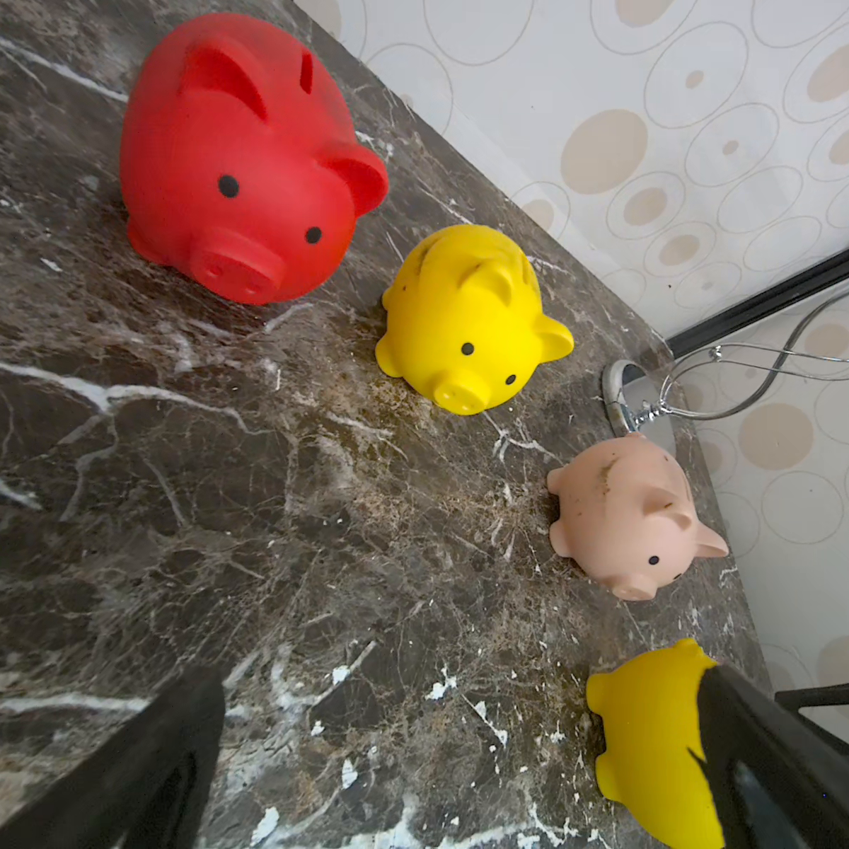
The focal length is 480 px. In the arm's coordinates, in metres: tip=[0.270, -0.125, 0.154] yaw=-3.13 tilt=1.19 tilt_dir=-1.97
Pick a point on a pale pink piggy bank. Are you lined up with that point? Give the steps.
Pale pink piggy bank: at (629, 528)
Where the gripper would land if lowered vertically: (190, 713)
Offset right in the picture ≈ 0.245 m
Offset up in the picture ≈ 0.111 m
Picture right, in the arm's axes = (cos(yaw), sin(yaw)) = (cos(-3.13), sin(-3.13)) = (-1.000, -0.012)
Picture up, in the arm's axes = (-sin(yaw), cos(yaw)) = (0.012, -1.000)
Move = offset right × picture right + offset up × picture up = 0.245 × (-1.000, -0.012) + 0.111 × (0.012, -1.000) = (-0.244, -0.114) m
Target = tip + move = (0.270, -0.125) + (-0.244, -0.114) = (0.026, -0.239) m
Distance to move = √((-0.244)² + (-0.114)²) = 0.269 m
Lined up (within 0.02 m)? 0.269 ≥ 0.02, so no
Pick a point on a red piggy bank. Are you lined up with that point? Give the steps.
Red piggy bank: at (252, 181)
Where the gripper would land if lowered vertically: (190, 713)
Offset right in the picture ≈ -0.054 m, ignoring height (the point only appears right of the landing spot because of the viewpoint)
Offset up in the picture ≈ 0.165 m
Picture right, in the arm's axes = (cos(yaw), sin(yaw)) = (cos(-3.13), sin(-3.13)) = (-1.000, -0.012)
Picture up, in the arm's axes = (-sin(yaw), cos(yaw)) = (0.012, -1.000)
Move = offset right × picture right + offset up × picture up = -0.054 × (-1.000, -0.012) + 0.165 × (0.012, -1.000) = (0.056, -0.164) m
Target = tip + move = (0.270, -0.125) + (0.056, -0.164) = (0.326, -0.289) m
Distance to move = √(0.056² + (-0.164)²) = 0.173 m
Lined up (within 0.02 m)? 0.173 ≥ 0.02, so no
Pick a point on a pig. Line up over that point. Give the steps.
Pig: at (469, 340)
Where the gripper would land if lowered vertically: (190, 713)
Offset right in the picture ≈ 0.076 m
Offset up in the picture ≈ 0.172 m
Picture right, in the arm's axes = (cos(yaw), sin(yaw)) = (cos(-3.13), sin(-3.13)) = (-1.000, -0.012)
Picture up, in the arm's axes = (-sin(yaw), cos(yaw)) = (0.012, -1.000)
Move = offset right × picture right + offset up × picture up = 0.076 × (-1.000, -0.012) + 0.172 × (0.012, -1.000) = (-0.074, -0.173) m
Target = tip + move = (0.270, -0.125) + (-0.074, -0.173) = (0.196, -0.298) m
Distance to move = √((-0.074)² + (-0.173)²) = 0.188 m
Lined up before the move (within 0.02 m)? 0.188 ≥ 0.02, so no
